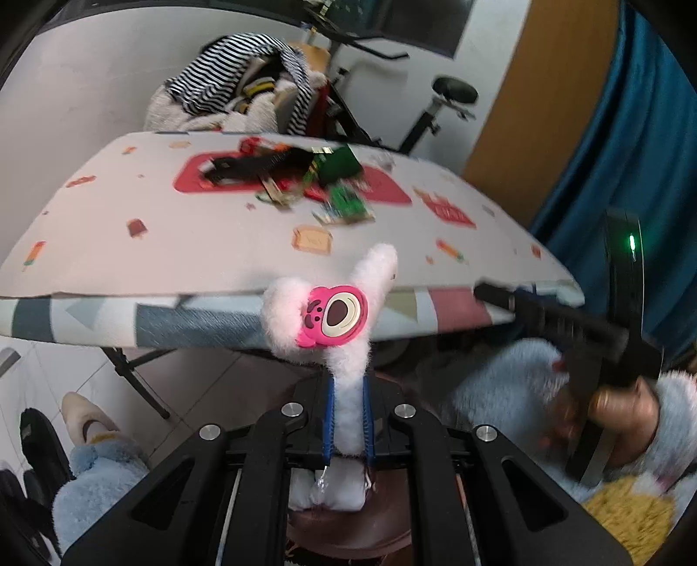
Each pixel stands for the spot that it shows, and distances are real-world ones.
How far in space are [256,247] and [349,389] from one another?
0.608ft

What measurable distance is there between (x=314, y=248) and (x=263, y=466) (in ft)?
0.758

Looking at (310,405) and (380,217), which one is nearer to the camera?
(310,405)

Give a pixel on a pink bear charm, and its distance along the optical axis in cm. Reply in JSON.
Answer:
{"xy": [333, 316], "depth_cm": 11.5}

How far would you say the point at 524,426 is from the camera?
22.3 centimetres

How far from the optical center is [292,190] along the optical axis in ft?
1.130

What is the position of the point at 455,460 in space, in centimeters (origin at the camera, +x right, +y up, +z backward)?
(3.2, -5.0, -6.2)

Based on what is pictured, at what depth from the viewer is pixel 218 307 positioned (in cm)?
19.1

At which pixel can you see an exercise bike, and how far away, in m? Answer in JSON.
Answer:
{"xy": [440, 100], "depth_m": 0.863}

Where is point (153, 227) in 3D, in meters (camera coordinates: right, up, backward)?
(-0.207, 0.067, -0.227)

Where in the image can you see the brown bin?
[349, 533]

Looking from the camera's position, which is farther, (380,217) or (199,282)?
(380,217)

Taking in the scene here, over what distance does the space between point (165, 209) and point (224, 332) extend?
190 millimetres

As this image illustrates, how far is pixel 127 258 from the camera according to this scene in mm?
191

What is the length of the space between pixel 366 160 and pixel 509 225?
1.189ft

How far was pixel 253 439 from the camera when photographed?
0.063 meters

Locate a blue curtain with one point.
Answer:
(645, 131)

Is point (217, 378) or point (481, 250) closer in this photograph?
point (481, 250)

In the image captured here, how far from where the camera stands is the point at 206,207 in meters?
0.275

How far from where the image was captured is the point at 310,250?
10.37 inches

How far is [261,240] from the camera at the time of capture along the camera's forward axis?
25.7 centimetres
